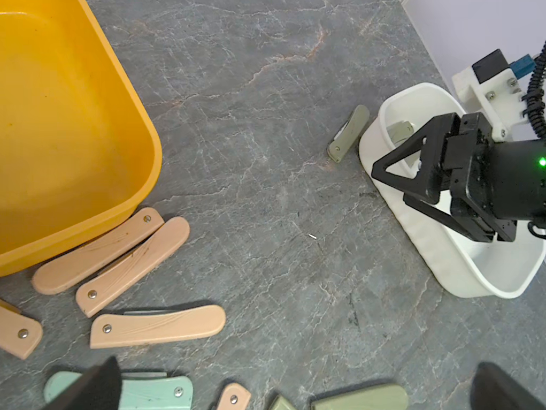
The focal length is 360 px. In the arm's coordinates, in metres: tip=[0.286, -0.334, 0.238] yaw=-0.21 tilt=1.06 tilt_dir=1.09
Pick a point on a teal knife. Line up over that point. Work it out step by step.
Teal knife: at (156, 392)
Spot straight below the gripper: (160, 401)
Offset right in the image ≈ -0.003 m
Offset up in the image ≈ 0.004 m
Image right, in the arm's axes = (cos(yaw), sin(yaw)) = (cos(-0.21), sin(-0.21)) = (0.978, -0.208)
Image up, in the arm's axes = (-sin(yaw), cos(yaw)) = (0.208, 0.978)
Move = offset right × image right + offset up × image up = -0.003 × (0.978, -0.208) + 0.004 × (0.208, 0.978) = (-0.002, 0.005) m
Target = tip + move = (0.286, -0.334) + (-0.002, 0.005) = (0.284, -0.329) m
Length of the move = √((-0.002)² + 0.005²) = 0.005 m
Lined up before the move (within 0.02 m)? 0.005 < 0.02, so yes
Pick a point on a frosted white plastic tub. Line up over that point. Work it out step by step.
Frosted white plastic tub: at (470, 265)
Spot straight below the gripper: (160, 401)
Offset right in the image ≈ 0.279 m
Offset up in the image ≈ 0.112 m
Image right, in the arm's axes = (cos(yaw), sin(yaw)) = (cos(-0.21), sin(-0.21)) = (0.978, -0.208)
Image up, in the arm's axes = (-sin(yaw), cos(yaw)) = (0.208, 0.978)
Move = offset right × image right + offset up × image up = 0.279 × (0.978, -0.208) + 0.112 × (0.208, 0.978) = (0.296, 0.052) m
Target = tip + move = (0.286, -0.334) + (0.296, 0.052) = (0.582, -0.282) m
Length of the move = √(0.296² + 0.052²) = 0.301 m
Lined up before the move (within 0.02 m)? 0.301 ≥ 0.02, so no
